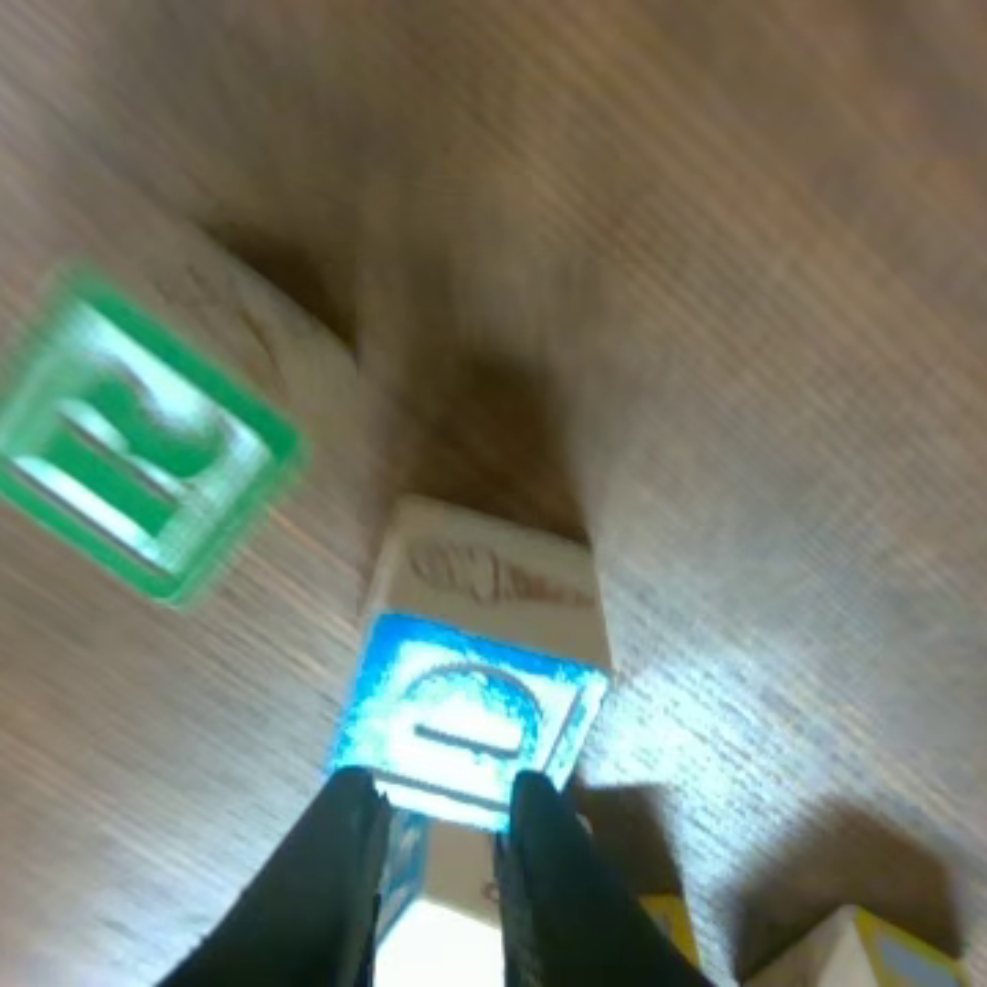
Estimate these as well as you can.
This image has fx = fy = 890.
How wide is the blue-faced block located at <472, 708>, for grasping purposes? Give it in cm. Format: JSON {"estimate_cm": 2.9}
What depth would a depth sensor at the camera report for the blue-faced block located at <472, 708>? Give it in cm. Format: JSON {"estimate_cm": 10.9}
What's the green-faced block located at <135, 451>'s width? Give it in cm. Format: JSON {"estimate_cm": 3.1}
